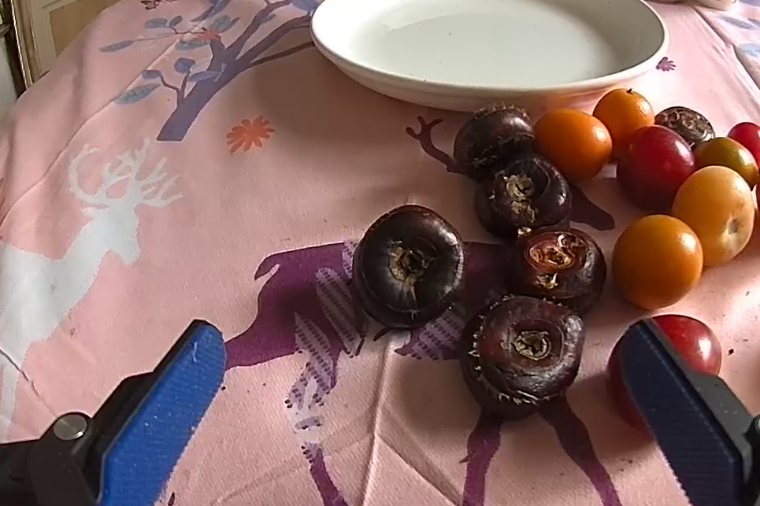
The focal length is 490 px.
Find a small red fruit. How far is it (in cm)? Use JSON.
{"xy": [658, 160], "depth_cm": 20.4}
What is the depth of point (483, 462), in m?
0.140
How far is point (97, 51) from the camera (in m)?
0.408
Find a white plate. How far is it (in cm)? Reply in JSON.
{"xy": [452, 33], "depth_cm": 36.5}
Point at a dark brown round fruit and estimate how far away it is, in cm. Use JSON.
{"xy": [409, 260], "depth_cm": 17.8}
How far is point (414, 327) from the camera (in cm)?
17.9
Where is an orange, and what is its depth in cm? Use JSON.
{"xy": [658, 256], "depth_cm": 16.4}
